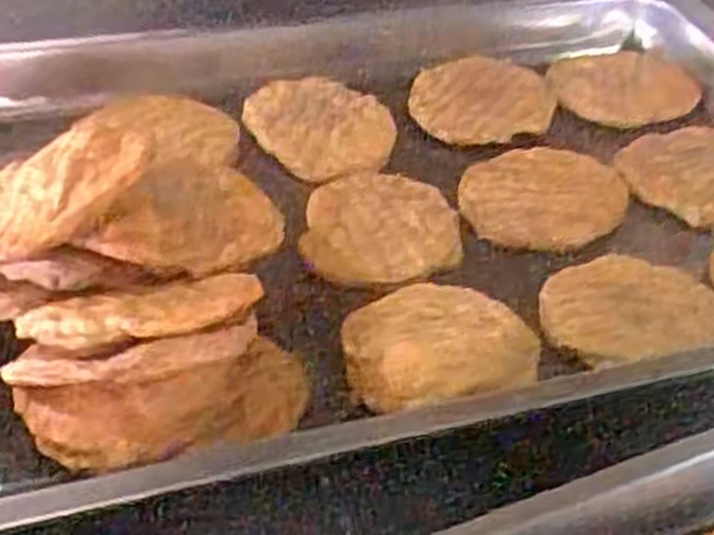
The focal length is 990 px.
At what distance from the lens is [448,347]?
49.8cm

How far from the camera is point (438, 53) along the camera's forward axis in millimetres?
753

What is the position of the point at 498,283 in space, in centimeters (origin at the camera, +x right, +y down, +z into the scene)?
(8.3, 0.9, 57.5)

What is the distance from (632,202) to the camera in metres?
0.627

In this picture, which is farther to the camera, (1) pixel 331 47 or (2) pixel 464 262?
(1) pixel 331 47

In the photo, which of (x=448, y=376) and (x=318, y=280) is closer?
(x=448, y=376)

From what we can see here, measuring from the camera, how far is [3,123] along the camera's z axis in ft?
2.195

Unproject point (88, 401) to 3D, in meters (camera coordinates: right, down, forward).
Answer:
(-0.120, 0.060, 0.450)

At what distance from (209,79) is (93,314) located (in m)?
0.319

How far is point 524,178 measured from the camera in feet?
2.095

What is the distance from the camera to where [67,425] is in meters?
0.446

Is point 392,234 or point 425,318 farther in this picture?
point 392,234

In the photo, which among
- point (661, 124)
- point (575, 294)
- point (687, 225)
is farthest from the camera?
point (661, 124)

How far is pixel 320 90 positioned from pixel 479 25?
5.77 inches

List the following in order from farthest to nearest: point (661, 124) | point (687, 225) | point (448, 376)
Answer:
point (661, 124) > point (687, 225) > point (448, 376)

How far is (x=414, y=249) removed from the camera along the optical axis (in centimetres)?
57.7

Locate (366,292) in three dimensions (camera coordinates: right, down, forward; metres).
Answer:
(0.005, 0.014, 0.562)

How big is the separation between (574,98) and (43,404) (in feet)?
1.437

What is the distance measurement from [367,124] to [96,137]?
0.230m

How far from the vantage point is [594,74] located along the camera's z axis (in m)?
0.757

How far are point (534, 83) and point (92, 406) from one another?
16.89 inches

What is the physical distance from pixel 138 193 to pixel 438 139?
0.848 feet

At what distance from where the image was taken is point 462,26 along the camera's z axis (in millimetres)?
749
